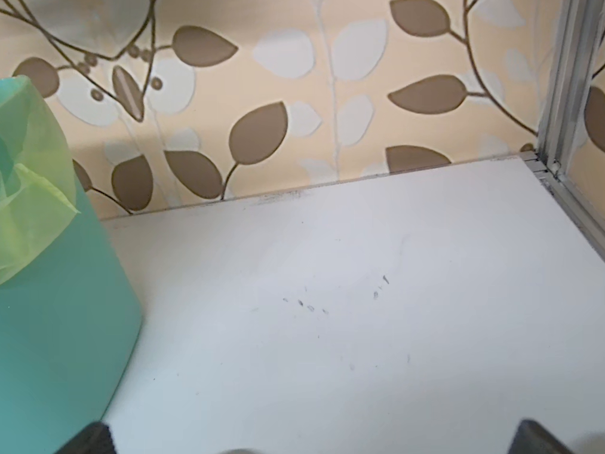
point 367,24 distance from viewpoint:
522 mm
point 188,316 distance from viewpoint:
475 mm
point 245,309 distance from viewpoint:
468 mm
